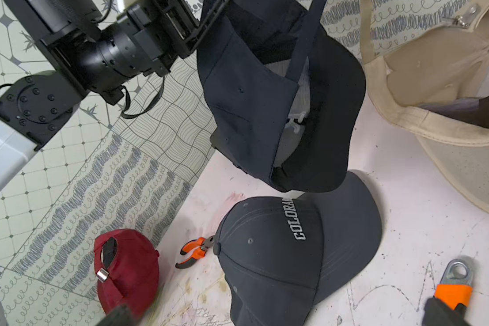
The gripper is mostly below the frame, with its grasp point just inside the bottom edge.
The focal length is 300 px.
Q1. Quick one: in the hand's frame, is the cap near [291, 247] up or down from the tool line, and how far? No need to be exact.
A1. down 18 centimeters

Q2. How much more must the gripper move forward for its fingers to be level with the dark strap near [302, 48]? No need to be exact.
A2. 22 centimeters

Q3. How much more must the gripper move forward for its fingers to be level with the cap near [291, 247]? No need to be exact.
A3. 22 centimeters

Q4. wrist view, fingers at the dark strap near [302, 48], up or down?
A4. up

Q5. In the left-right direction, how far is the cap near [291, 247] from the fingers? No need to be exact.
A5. right 2 centimeters

